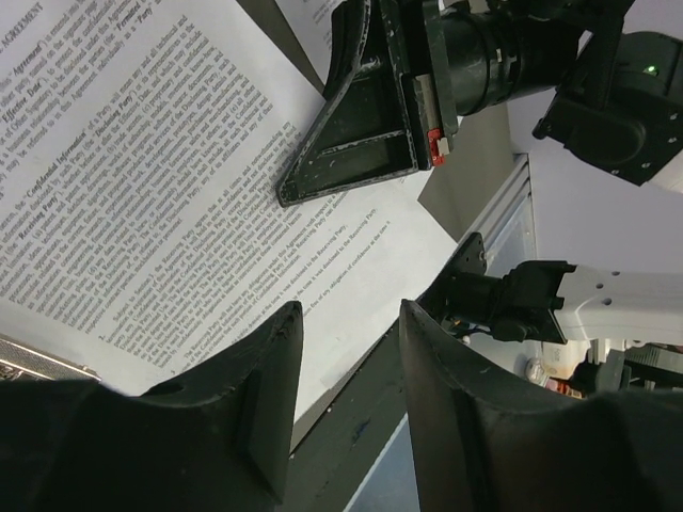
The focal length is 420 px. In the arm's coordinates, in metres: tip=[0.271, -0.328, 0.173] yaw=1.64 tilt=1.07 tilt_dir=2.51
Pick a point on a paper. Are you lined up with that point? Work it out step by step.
Paper: pixel (151, 130)
Where the gripper would land if lowered straight down: (177, 271)
Offset right in the image ≈ -0.012 m
Offset up in the image ≈ 0.075 m
Image right, in the arm's axes = (cos(yaw), sin(yaw)) = (cos(1.64), sin(1.64)) = (-0.069, 0.998)
Image up, in the arm's axes = (-sin(yaw), cos(yaw)) = (-0.998, -0.069)
Move = offset right × image right + offset up × image up = -0.012 × (-0.069, 0.998) + 0.075 × (-0.998, -0.069) = (-0.074, -0.017) m
Goal = tip + move = (0.271, -0.328) + (-0.074, -0.017) = (0.197, -0.345) m
Distance to move = √((-0.074)² + (-0.017)²) = 0.076 m
Lined up (within 0.02 m)? 0.076 ≥ 0.02, so no
